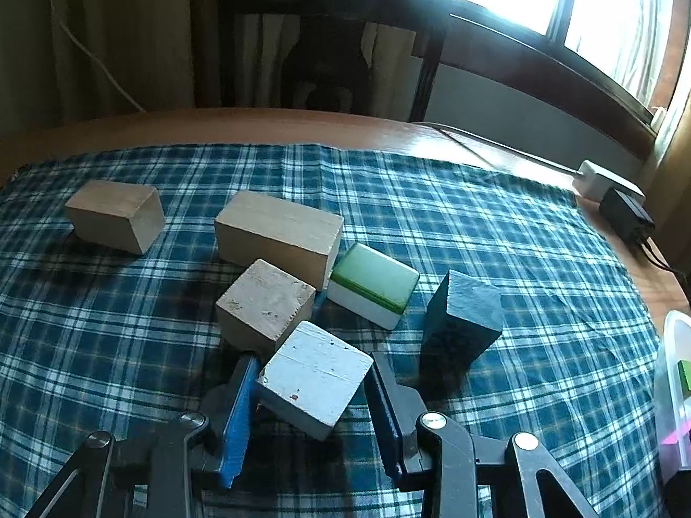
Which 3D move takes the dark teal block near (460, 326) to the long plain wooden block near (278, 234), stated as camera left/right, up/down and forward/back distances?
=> 0.081 m to the left, 0.041 m up and 0.021 m forward
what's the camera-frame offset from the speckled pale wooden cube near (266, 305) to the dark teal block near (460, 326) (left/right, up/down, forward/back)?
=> 0.083 m to the right, 0.011 m down and 0.006 m forward
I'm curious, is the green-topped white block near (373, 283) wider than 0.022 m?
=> yes
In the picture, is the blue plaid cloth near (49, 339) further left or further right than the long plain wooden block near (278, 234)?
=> left
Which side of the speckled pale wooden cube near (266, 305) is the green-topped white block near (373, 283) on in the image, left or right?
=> right
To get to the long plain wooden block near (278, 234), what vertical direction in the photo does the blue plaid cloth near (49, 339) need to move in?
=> up
